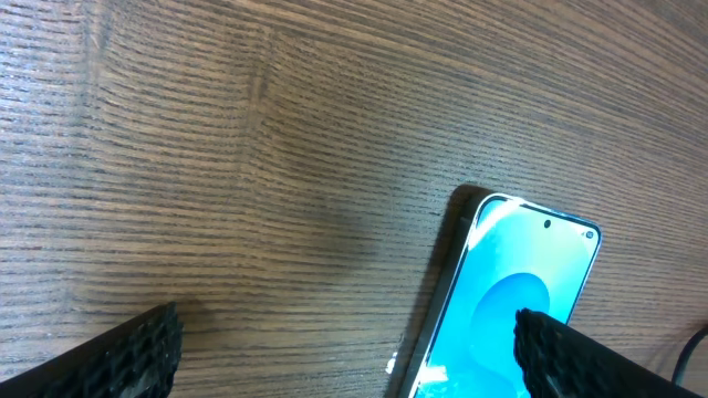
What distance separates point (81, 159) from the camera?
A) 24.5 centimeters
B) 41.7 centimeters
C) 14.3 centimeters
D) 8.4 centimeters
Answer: D
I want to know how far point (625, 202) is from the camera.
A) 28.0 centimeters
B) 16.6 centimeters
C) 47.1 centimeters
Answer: B
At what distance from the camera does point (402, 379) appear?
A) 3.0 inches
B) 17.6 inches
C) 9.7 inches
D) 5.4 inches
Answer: D
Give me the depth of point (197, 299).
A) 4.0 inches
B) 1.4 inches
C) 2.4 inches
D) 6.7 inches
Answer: A
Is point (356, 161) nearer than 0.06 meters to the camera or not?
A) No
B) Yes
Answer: A
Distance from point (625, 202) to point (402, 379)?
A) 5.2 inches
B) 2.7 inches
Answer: A
